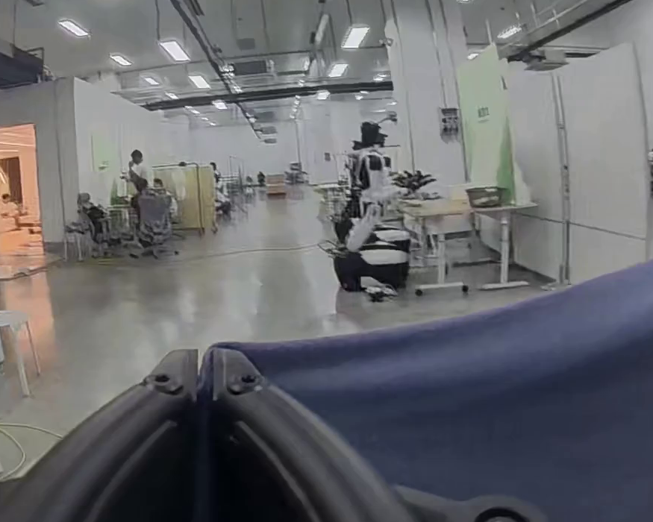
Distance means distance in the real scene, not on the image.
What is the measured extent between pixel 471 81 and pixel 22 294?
544.1cm

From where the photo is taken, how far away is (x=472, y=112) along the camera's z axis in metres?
4.19

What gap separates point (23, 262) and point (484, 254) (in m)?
6.47

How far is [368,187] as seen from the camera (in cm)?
398.0

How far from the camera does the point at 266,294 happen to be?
14.012ft

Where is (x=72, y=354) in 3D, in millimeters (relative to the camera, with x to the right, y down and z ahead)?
(-1743, 751, 2632)

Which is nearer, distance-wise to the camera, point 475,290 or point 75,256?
point 475,290

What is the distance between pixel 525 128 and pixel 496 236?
136.1 centimetres

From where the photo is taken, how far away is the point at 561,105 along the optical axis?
122.05 inches

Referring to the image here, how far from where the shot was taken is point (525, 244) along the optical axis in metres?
4.05

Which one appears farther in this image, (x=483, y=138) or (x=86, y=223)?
(x=86, y=223)

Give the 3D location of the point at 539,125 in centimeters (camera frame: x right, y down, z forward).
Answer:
(196.8, -107.2, 344.2)

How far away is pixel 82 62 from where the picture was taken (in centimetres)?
686.2

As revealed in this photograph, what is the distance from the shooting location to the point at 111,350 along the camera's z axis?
2.80 m

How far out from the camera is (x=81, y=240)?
19.066ft

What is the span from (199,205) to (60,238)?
256.7 cm

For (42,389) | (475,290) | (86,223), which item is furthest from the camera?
(86,223)

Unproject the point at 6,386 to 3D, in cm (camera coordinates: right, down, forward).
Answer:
(-181.9, 87.0, 199.2)

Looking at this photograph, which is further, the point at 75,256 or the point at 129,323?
the point at 75,256

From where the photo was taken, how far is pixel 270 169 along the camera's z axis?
786.1 centimetres

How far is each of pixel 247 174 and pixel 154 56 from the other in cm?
307.1

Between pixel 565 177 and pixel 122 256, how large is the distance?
19.695 ft

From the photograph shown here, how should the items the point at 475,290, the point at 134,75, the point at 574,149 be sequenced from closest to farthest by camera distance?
the point at 574,149
the point at 475,290
the point at 134,75
